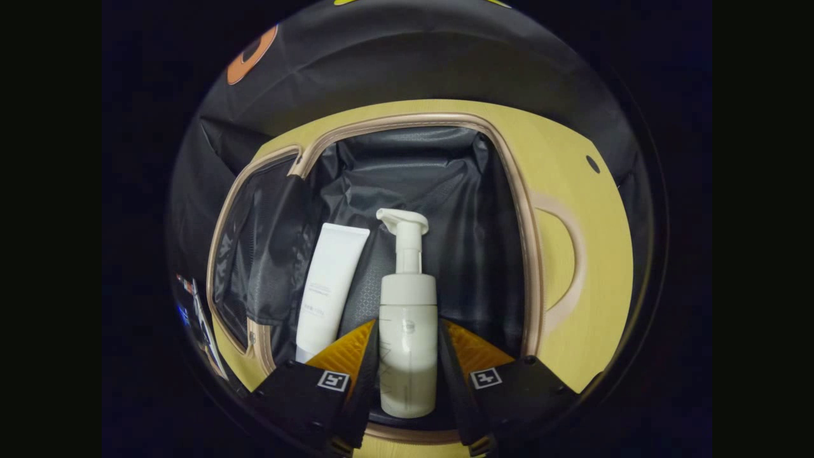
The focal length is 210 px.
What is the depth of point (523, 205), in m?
0.13
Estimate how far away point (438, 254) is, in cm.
19.7
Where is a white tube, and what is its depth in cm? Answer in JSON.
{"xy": [343, 239], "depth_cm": 21.3}
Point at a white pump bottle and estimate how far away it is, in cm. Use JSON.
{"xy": [408, 310], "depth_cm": 11.1}
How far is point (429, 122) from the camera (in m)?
0.18
